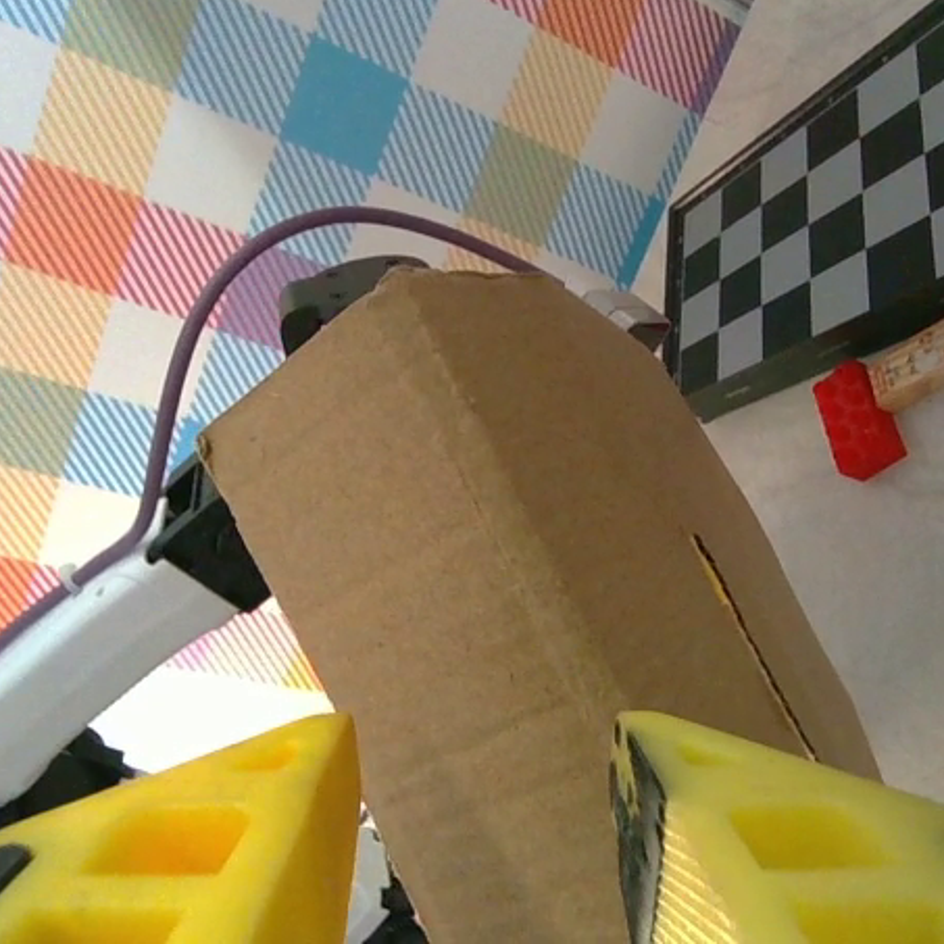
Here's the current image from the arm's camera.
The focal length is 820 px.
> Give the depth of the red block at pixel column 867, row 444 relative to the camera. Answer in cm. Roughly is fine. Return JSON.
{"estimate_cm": 45}
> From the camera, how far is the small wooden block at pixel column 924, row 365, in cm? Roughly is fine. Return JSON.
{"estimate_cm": 44}
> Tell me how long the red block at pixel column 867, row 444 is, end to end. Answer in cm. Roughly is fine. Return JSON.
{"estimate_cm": 6}
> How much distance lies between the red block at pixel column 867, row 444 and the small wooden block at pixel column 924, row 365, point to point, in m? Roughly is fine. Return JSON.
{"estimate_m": 0.05}
